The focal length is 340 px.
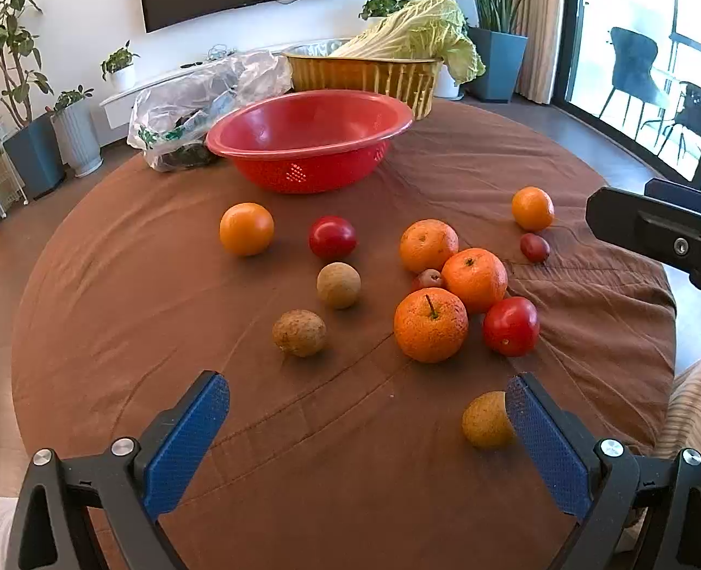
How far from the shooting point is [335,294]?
18.7 centimetres

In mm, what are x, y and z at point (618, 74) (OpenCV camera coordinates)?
(2078, -1652, 1596)

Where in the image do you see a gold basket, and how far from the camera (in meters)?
(366, 75), 0.344 meters

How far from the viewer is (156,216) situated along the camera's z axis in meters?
0.286

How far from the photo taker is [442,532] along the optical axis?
0.109m

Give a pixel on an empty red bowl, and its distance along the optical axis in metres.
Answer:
(309, 137), 0.357 metres

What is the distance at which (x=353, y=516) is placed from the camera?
11.8cm

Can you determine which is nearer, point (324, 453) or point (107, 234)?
point (324, 453)

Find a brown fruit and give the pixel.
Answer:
[485, 420]

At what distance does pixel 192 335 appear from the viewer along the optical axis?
0.189 metres

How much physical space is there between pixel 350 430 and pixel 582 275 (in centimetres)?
19.3

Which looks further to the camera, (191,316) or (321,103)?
(321,103)

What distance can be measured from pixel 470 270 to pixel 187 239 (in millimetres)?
220

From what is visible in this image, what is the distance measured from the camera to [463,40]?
0.309m

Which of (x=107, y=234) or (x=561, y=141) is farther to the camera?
(x=561, y=141)

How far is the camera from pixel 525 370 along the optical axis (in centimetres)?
15.9

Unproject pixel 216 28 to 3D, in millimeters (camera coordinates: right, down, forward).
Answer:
(-889, -1639, 1564)

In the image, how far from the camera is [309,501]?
123mm

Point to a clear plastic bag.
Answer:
(203,99)

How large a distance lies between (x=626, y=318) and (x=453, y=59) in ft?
1.159

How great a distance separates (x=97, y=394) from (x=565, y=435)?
23.4cm

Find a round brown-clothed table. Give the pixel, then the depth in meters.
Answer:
(160, 312), 0.203 meters
